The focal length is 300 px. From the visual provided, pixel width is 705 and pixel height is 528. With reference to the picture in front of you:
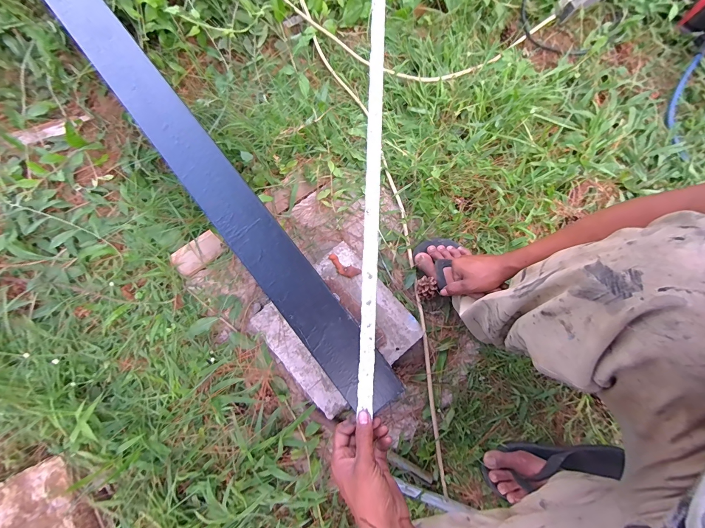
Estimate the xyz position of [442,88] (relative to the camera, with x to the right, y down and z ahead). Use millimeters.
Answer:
(207, -405, 690)

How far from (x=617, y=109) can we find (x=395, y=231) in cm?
62.6

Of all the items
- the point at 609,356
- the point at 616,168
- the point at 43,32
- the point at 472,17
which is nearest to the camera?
the point at 609,356

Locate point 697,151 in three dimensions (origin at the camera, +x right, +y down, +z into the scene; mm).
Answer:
(811, -265, 702)

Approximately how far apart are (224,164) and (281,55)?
52.9 centimetres

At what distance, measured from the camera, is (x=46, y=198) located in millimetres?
686

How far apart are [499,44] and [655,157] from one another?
1.517ft

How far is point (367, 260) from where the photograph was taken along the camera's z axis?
0.45 metres

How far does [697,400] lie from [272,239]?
1.467ft

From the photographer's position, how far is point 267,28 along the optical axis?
0.78 meters

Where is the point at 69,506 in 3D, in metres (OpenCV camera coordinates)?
(-0.512, 0.438, 0.541)

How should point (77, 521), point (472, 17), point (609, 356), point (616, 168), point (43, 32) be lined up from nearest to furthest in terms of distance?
point (609, 356), point (77, 521), point (616, 168), point (472, 17), point (43, 32)

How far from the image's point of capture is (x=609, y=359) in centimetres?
24.0

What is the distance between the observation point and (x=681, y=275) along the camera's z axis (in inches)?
7.43

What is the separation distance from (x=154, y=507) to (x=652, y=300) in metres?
0.77

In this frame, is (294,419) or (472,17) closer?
(294,419)

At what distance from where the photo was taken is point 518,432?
0.61 m

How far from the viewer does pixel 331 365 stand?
42.8cm

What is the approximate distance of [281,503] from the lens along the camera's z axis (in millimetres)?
568

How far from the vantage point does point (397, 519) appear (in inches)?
13.72

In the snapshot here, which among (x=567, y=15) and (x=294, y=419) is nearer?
(x=294, y=419)

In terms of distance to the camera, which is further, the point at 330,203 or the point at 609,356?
the point at 330,203

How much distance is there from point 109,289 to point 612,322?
0.86m
